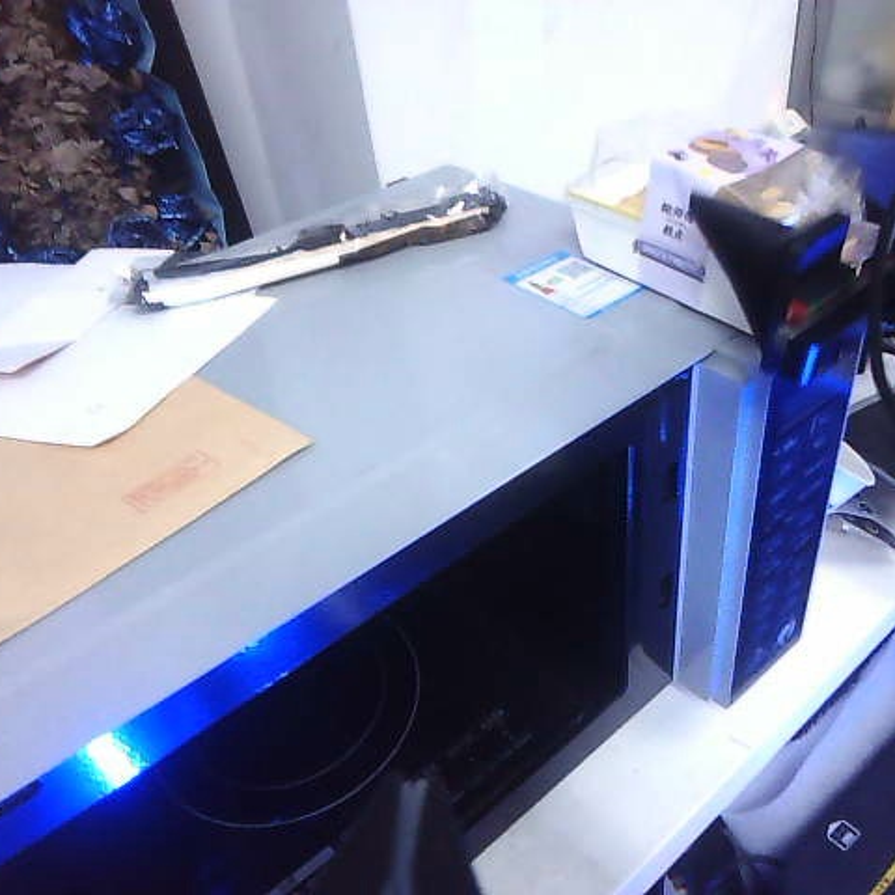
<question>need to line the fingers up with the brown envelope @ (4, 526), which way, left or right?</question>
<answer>Left.</answer>
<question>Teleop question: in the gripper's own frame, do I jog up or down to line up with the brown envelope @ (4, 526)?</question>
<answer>Down.</answer>
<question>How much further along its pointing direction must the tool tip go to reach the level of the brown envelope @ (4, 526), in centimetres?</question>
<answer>19.8 centimetres.</answer>
